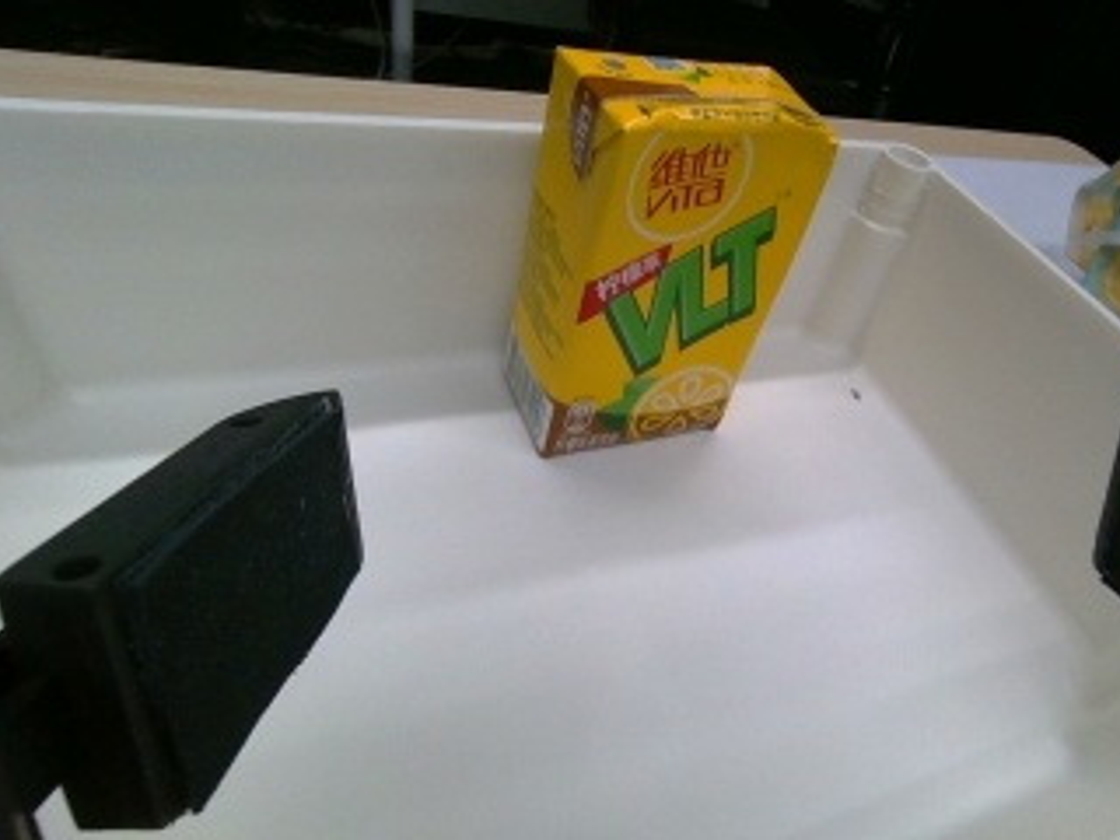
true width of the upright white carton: not in the image
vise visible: no
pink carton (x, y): not visible
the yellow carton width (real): 0.072 meters
